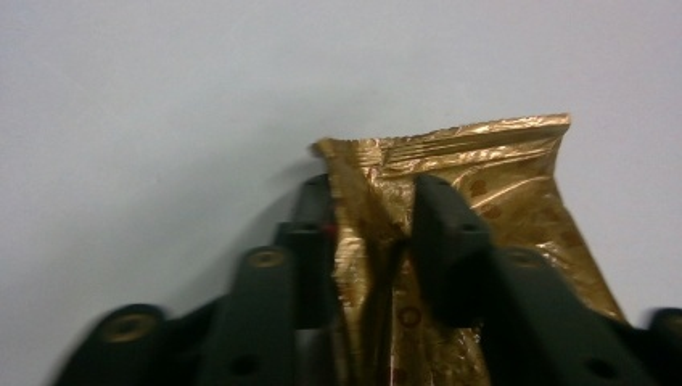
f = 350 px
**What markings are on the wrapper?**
It has small, darker brownish spots and rings scattered over its shiny, crinkled surface.

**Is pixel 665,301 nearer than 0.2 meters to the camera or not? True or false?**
True.

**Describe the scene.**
A shiny gold foil packet with a crimped top edge lies on a plain, pale surface. Two dark, blurry gripper fingers reach in from the bottom of the view, with part of the packet bunched up between them.

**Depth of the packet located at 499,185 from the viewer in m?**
0.093 meters.

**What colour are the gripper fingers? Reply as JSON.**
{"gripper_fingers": "black"}

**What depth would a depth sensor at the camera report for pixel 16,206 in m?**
0.101 meters.

